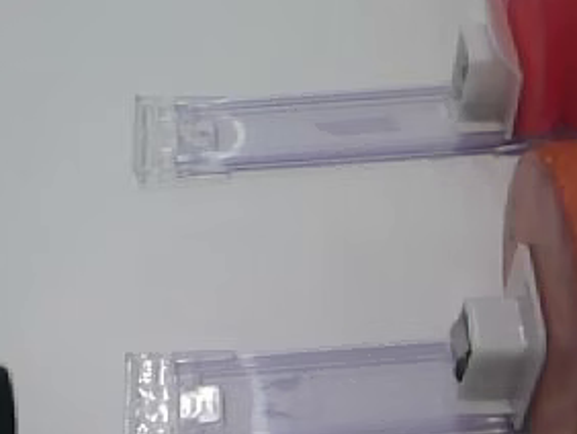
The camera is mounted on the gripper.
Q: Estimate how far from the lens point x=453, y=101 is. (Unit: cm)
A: 39.8 centimetres
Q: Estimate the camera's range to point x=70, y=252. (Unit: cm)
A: 36.9 centimetres
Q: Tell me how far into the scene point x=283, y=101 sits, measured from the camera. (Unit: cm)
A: 40.5 centimetres
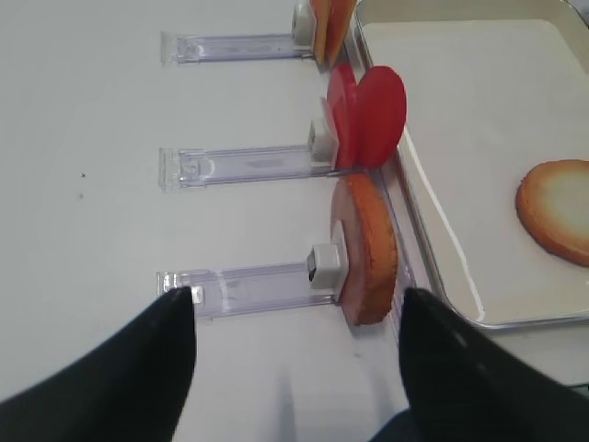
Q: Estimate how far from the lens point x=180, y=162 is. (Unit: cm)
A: 38.6 centimetres
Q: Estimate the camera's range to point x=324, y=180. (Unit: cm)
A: 38.7 centimetres
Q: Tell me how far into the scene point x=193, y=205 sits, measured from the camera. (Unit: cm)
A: 36.3 centimetres
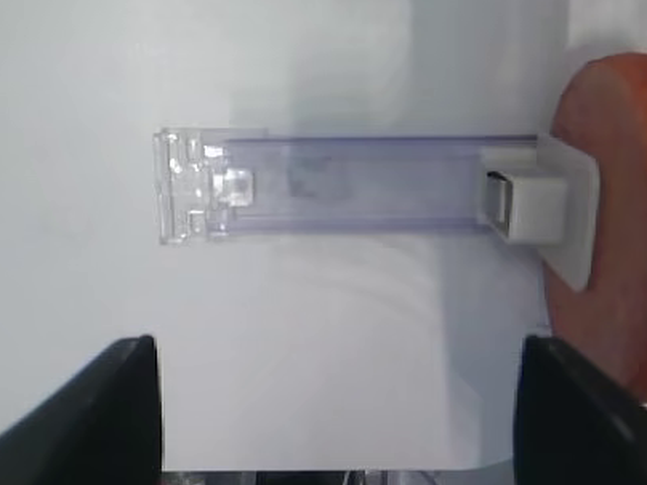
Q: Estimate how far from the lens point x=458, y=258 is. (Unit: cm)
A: 27.5 centimetres
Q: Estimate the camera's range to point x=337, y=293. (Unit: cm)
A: 27.9 centimetres
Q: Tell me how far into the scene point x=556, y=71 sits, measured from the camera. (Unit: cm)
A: 25.5 centimetres
